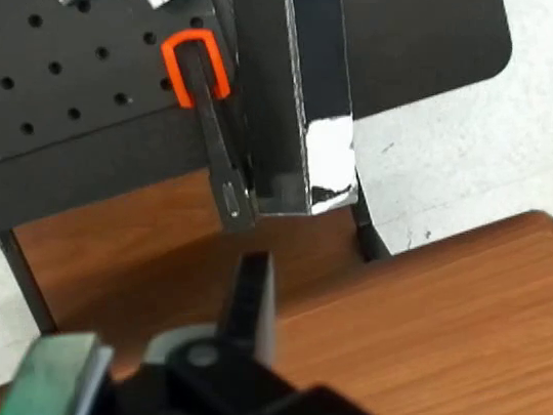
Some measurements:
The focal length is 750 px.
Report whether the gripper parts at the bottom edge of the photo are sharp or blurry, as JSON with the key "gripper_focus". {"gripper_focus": "blurry"}
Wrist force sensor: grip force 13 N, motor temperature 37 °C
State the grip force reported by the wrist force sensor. The grip force is 13 N.
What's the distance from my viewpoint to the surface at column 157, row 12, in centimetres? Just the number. 40.9
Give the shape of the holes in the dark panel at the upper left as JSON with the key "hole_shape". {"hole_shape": "round"}
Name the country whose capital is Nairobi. Nairobi is the capital of Kenya.
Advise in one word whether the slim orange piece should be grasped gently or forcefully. Gently
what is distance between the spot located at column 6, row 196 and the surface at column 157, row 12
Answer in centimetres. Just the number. 13.4
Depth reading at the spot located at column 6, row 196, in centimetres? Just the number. 43.9
